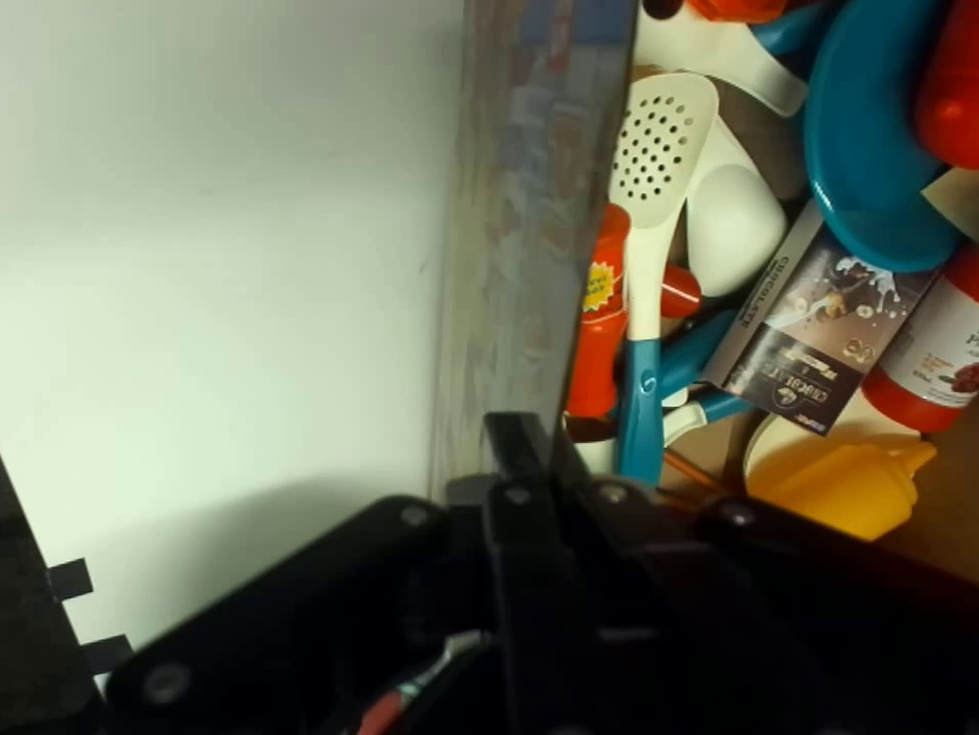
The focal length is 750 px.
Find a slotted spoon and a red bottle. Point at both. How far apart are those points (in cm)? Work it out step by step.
Slotted spoon: at (673, 98), depth ≈ 26.1 cm
Red bottle: at (963, 333), depth ≈ 25.8 cm
Difference across the image ≈ 12.8 cm
Depth difference = 26.1 − 25.8 = 0.3 cm
Total distance = √(difference across the image² + depth difference²) = √(12.8² + 0.3²) = 12.8 cm
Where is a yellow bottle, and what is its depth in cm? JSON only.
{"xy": [849, 491], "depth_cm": 28.5}
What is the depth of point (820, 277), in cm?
26.6
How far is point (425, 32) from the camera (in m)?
0.292
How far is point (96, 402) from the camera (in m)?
0.328
